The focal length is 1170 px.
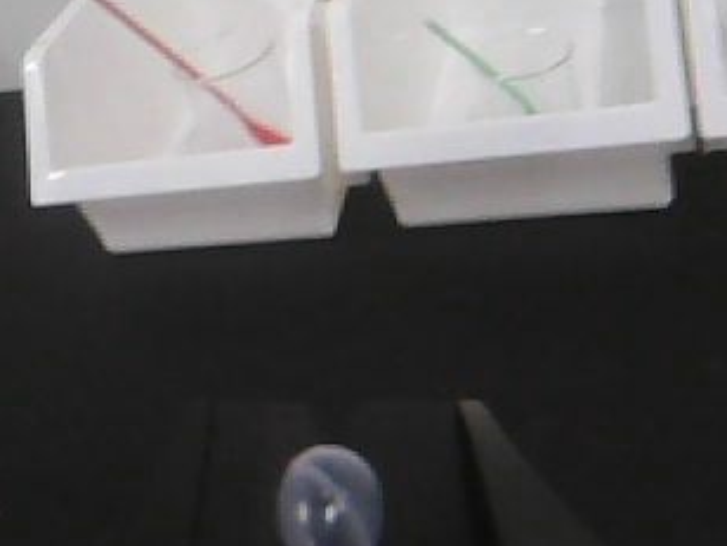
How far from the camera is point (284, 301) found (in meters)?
0.54

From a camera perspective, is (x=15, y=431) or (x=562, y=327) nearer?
(x=562, y=327)

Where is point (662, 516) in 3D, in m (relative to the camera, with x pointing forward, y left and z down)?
(0.402, -0.100, 0.081)

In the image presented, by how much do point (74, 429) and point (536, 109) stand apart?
10.01 inches

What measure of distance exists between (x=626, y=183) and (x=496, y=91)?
0.08m

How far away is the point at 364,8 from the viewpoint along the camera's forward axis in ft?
1.77

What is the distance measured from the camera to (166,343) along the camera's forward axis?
1.770 feet

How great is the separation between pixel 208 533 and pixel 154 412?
0.42m

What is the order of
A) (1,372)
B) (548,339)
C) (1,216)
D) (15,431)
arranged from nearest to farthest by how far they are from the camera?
(548,339) < (15,431) < (1,372) < (1,216)

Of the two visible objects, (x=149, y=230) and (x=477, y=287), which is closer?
(x=477, y=287)

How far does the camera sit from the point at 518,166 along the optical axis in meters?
0.52

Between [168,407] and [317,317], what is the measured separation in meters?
0.08

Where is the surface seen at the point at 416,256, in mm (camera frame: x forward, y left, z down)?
(545, -25, -8)

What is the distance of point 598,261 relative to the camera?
1.680 feet

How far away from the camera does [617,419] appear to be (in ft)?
1.44

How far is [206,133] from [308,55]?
0.13 m

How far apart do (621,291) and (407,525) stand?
0.41 meters

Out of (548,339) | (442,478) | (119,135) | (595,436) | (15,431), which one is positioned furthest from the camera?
(119,135)

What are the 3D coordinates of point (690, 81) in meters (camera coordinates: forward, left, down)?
(0.485, -0.136, -0.080)

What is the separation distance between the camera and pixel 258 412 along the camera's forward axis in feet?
0.38

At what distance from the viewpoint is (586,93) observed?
24.66 inches

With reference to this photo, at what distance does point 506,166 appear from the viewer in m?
0.52

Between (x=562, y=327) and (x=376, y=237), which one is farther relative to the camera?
(x=376, y=237)
